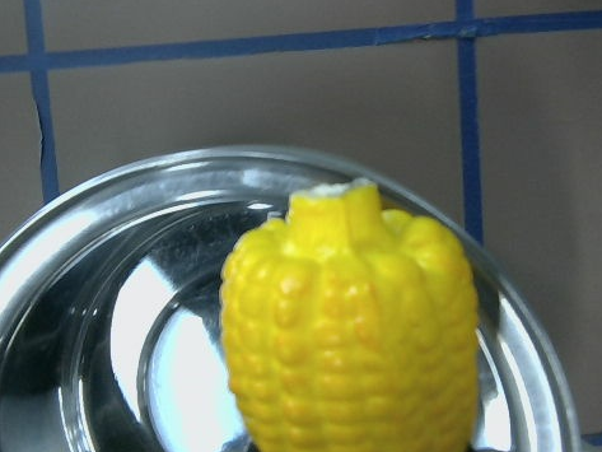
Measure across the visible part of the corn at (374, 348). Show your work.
Actual size ~ 4.8 cm
Edge pixels: (223, 348), (477, 348)
Size in pixels = 477 - 223 = 254 px
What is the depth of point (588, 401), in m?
0.340
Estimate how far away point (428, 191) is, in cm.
33.5
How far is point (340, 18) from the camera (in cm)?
33.0
